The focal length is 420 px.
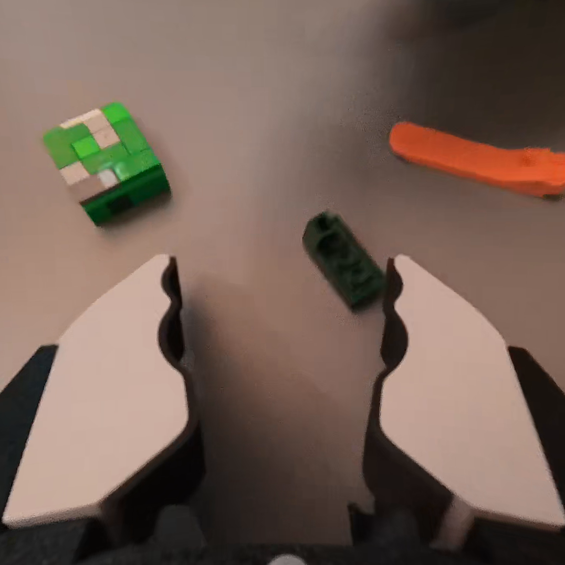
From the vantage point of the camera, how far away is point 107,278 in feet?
0.511

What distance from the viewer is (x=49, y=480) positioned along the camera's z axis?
0.064 m

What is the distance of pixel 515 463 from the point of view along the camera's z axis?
0.067m

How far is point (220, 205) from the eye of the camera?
169mm

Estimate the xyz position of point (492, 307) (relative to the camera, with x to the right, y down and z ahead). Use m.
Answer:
(0.080, 0.010, 0.161)

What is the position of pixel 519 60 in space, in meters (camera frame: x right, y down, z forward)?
(0.115, -0.107, 0.205)

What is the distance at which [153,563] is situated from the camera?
5.1 cm

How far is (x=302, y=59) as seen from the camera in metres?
0.197

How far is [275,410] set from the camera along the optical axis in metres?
0.143

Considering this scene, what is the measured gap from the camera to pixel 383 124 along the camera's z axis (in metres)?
0.187

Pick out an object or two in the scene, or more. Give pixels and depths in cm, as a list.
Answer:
- dark green brick (343, 258): 15.8 cm
- green-and-white assembly (106, 160): 15.3 cm
- orange brick separator (482, 160): 17.6 cm
